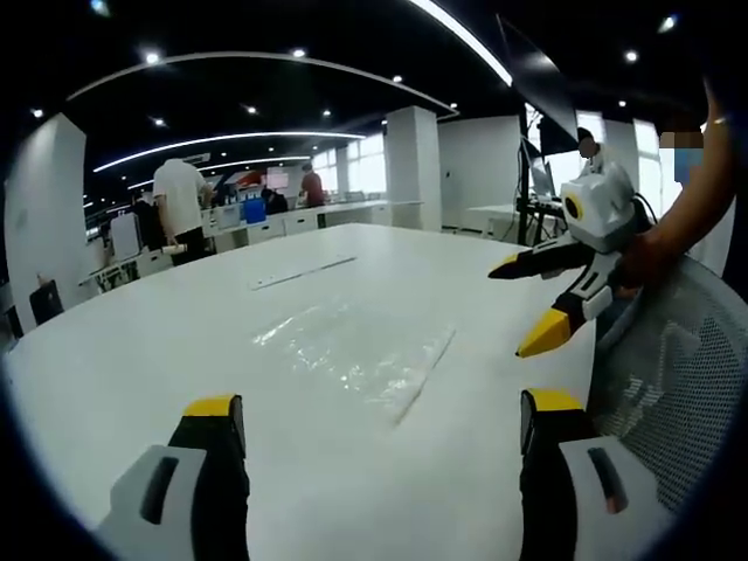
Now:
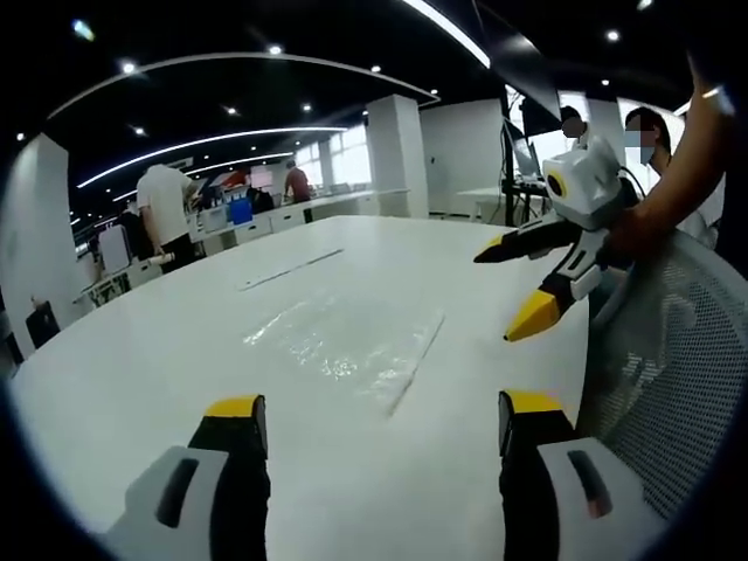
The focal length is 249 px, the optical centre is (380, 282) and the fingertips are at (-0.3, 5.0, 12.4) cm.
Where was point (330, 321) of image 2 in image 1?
[341, 328]
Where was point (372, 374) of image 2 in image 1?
[381, 383]
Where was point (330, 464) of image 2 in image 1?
[334, 469]
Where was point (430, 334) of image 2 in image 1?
[440, 347]
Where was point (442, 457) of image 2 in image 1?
[448, 466]
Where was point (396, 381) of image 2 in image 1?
[404, 392]
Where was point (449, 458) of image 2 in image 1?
[455, 467]
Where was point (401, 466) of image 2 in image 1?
[406, 474]
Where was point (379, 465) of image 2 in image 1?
[384, 472]
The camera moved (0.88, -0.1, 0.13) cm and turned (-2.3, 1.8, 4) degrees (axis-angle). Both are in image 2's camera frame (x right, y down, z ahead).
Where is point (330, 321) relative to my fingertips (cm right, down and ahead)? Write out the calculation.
Same point in image 1: (341, 328)
Lens distortion: small
Corrected for the turn = (341, 328) rotated by (2.3, -1.8, -4) degrees = (336, 321)
Parallax in x = 336 − 330 = 6 px, too small to triangulate
Depth by eye ≈ 34.3 cm
Right of the camera ≈ -7.2 cm
Down from the camera ≈ 5.6 cm
Offset = (right, down, depth) − fingertips = (-7.2, 5.6, 34.3) − (-0.3, 5.0, 12.4) = (-6.9, 0.6, 21.9) cm
Between the fingers? no
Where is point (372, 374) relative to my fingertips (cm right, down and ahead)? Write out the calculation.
Same point in image 1: (381, 383)
Lens distortion: small
Corrected for the turn = (381, 383) rotated by (2.3, -1.8, -4) degrees = (380, 372)
Parallax in x = 380 − 372 = 8 px, too small to triangulate
Depth by eye ≈ 24.0 cm
Right of the camera ≈ -0.9 cm
Down from the camera ≈ 9.3 cm
Offset = (right, down, depth) − fingertips = (-0.9, 9.3, 24.0) − (-0.3, 5.0, 12.4) = (-0.6, 4.3, 11.6) cm
Between the fingers? no
